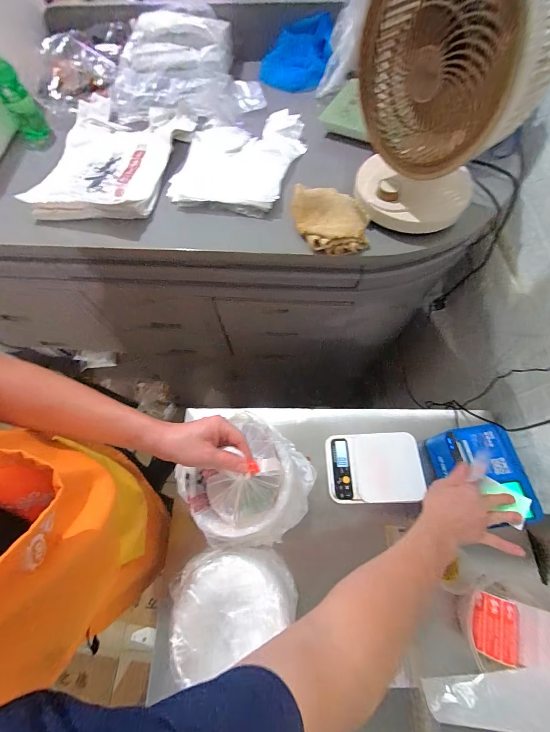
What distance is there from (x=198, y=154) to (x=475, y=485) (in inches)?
32.04

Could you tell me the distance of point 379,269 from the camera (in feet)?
1.786

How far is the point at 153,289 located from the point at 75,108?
464 mm

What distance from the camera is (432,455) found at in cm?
59.8

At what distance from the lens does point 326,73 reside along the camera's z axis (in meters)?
0.686

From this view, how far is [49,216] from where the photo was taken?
1.786 ft

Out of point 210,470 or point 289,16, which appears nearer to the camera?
point 210,470

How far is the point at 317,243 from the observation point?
49.4 centimetres

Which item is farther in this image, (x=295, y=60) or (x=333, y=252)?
(x=295, y=60)

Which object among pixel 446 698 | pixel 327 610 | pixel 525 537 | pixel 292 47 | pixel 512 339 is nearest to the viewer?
pixel 327 610

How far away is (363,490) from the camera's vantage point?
58.1cm

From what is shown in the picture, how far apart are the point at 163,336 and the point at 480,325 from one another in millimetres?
859

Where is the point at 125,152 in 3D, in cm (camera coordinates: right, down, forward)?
(-31.5, -44.8, 61.6)

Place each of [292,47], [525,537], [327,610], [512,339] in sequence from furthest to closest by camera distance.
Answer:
[292,47], [512,339], [525,537], [327,610]

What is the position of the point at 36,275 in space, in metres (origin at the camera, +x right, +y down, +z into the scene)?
(-0.508, -0.192, 0.623)

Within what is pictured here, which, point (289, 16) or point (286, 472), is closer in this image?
point (286, 472)

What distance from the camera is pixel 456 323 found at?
0.840 m

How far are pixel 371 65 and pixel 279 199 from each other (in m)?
0.217

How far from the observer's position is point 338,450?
0.625m

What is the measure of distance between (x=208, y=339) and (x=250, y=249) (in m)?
0.353

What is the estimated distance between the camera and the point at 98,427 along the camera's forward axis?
38.3 centimetres

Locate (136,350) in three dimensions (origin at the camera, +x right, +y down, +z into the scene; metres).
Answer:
(-0.427, -0.047, 0.902)

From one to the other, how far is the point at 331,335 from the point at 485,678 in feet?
2.114
